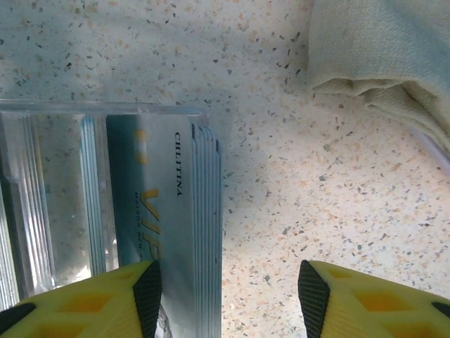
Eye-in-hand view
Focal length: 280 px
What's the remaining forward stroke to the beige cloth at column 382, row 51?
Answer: 1.3 inches.
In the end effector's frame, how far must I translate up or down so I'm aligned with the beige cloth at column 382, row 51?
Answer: Up by 2.7 inches.
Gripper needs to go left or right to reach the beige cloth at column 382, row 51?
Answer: Right.
